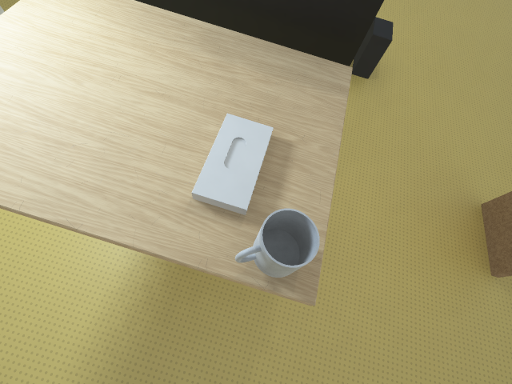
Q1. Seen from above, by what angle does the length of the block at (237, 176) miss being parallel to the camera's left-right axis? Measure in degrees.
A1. 74 deg.

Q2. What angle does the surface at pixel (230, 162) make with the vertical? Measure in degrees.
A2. 89 deg.

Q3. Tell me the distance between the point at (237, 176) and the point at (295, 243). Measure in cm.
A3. 16.5 cm.

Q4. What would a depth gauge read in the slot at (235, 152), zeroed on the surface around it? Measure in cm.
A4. 0.4 cm.

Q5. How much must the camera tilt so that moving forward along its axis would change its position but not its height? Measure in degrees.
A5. 63 deg.

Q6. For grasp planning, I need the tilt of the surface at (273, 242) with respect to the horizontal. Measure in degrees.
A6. 0 deg.

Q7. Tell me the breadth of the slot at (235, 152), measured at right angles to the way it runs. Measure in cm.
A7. 2.9 cm.

